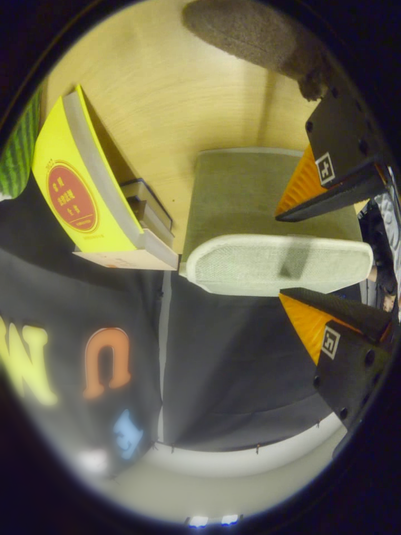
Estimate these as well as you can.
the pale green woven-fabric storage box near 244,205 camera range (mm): 180
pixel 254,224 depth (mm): 170
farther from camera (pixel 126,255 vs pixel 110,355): pixel 110,355
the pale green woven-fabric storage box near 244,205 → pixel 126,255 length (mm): 298
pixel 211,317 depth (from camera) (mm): 974
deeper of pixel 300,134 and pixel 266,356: pixel 266,356
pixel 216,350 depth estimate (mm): 949
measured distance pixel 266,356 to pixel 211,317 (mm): 429
